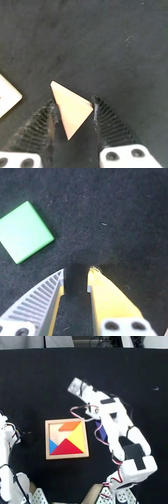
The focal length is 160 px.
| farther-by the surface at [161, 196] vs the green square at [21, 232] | 2 cm |
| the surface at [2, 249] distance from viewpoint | 13 cm |
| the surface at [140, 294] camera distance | 14 cm |
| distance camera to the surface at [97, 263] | 14 cm |
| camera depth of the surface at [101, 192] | 13 cm |
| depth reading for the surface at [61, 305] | 14 cm |
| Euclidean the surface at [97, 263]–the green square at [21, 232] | 7 cm |
